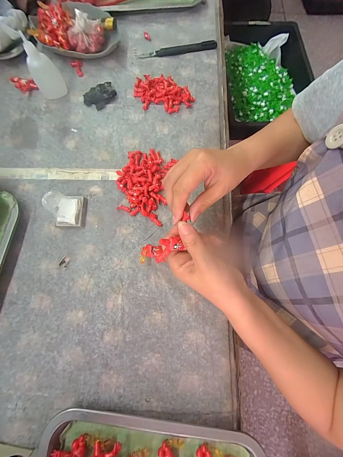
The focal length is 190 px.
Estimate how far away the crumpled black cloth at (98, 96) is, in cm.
36.8
